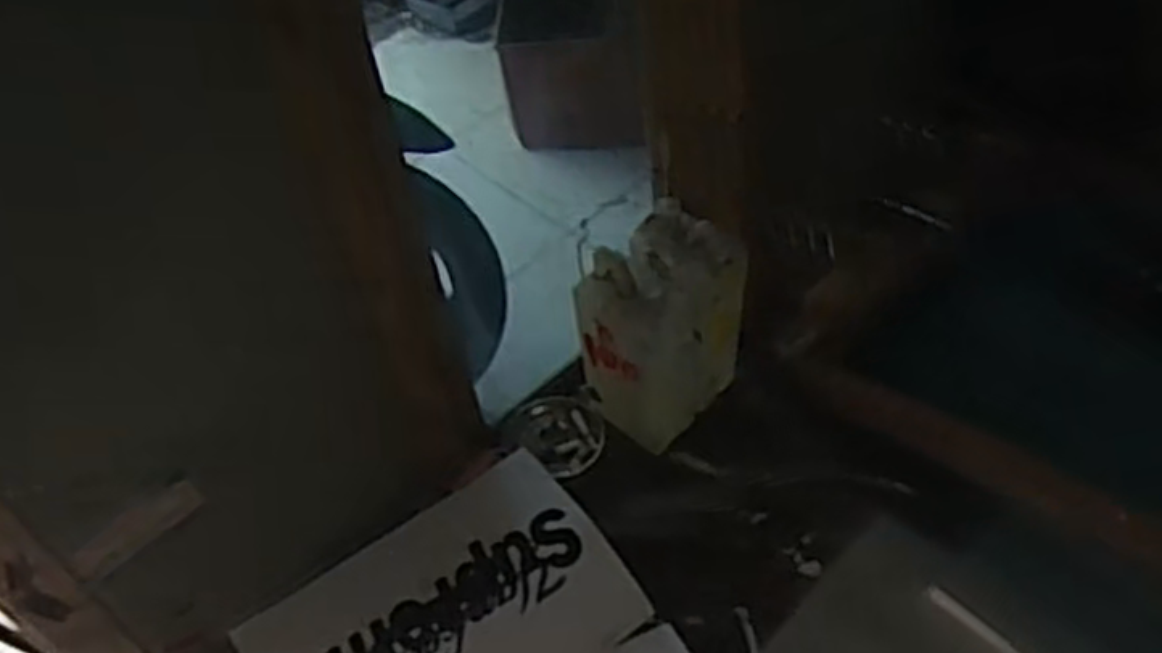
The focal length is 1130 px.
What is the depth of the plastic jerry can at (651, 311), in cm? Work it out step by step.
Edges: (661, 199), (661, 454)
Actual size ≈ 24.3 cm
Apparent size = 454 - 199 = 255 px
Distance from the camera = focal length · actual size / apparent size = 1130 · 24.3 / 255 = 107.7 cm
